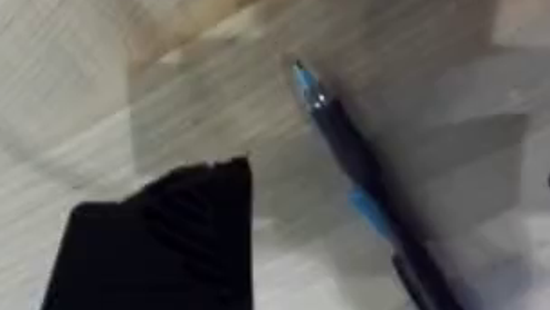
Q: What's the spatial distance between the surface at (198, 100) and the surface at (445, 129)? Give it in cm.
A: 8.8 cm
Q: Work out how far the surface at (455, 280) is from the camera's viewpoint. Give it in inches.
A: 10.5 in
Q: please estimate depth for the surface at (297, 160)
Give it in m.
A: 0.239 m
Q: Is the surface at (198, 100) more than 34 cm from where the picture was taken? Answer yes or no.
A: no
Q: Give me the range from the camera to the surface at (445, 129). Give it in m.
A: 0.235 m
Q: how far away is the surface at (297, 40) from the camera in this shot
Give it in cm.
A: 21.8 cm
